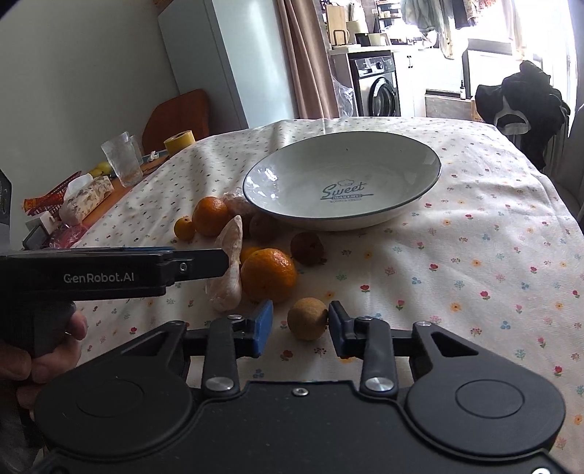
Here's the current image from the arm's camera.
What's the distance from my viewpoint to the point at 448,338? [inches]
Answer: 2.9 inches
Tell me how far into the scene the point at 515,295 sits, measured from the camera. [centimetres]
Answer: 14.1 centimetres
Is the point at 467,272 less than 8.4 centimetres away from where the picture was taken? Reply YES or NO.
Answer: NO
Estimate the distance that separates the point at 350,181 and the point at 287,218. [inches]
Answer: 4.8 inches
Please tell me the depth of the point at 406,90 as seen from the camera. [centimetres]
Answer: 193.4 centimetres
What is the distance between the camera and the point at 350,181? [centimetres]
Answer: 29.6 centimetres
